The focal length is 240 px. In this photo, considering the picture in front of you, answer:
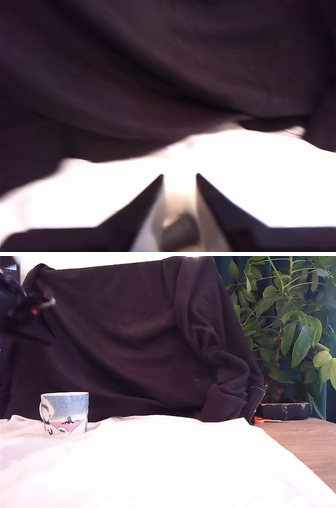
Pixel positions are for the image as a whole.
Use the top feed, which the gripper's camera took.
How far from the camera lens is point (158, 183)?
0.116m

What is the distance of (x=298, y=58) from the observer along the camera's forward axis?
240mm

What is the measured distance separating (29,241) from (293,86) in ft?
0.870

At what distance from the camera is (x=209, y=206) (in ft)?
0.307

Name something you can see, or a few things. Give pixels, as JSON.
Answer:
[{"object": "grey coffee capsule", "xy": [180, 231]}]

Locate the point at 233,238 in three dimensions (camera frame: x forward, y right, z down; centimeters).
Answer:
(6.9, 1.8, 3.3)

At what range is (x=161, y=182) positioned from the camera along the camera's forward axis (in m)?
0.120

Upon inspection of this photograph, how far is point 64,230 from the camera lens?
0.192 ft

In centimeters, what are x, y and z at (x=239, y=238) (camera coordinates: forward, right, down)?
(6.4, 1.9, 3.1)

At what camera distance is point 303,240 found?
0.053 metres

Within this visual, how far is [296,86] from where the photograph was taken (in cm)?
25.4

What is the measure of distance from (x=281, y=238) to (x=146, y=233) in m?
0.051

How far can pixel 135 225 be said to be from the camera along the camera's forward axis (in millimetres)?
81

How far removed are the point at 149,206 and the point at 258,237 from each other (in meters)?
0.049

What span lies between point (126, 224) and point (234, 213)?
0.038 m
